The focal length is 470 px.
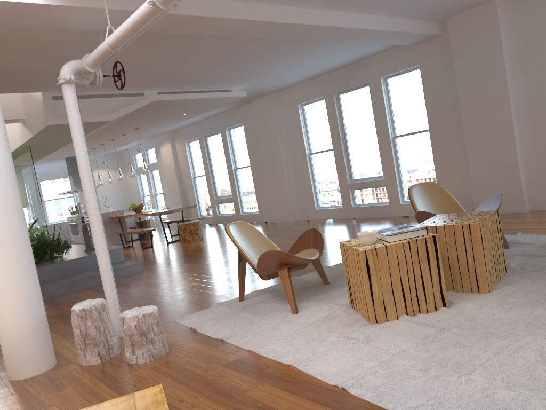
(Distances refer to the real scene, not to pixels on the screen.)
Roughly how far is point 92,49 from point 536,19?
17.4 feet

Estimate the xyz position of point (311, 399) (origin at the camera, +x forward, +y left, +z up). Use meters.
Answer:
(2.32, -0.19, -0.95)

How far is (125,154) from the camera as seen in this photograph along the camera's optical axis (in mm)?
16437

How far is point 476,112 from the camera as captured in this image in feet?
21.5

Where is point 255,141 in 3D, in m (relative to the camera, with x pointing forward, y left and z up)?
(10.68, 0.39, 1.44)

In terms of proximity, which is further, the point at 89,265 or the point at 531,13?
the point at 89,265

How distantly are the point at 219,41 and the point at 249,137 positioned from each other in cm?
539

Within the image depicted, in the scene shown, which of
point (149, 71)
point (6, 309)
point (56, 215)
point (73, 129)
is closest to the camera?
point (6, 309)

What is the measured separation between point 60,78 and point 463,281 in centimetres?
347

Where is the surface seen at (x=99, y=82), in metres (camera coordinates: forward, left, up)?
(4.23, 1.55, 1.10)

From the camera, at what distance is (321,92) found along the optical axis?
888cm

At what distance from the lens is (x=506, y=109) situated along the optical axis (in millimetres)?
6239

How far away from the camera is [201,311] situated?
425 centimetres

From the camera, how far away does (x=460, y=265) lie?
11.4 feet

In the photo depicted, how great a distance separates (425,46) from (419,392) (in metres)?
6.09

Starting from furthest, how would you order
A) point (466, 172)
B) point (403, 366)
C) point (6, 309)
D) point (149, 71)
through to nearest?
point (466, 172) > point (149, 71) > point (6, 309) > point (403, 366)

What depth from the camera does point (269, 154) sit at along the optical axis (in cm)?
1020

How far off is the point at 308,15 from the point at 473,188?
138 inches

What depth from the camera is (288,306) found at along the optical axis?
12.9 feet

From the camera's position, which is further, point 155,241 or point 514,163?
point 155,241

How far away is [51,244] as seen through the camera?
7.29m

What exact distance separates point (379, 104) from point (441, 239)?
15.9ft

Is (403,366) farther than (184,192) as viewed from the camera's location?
No
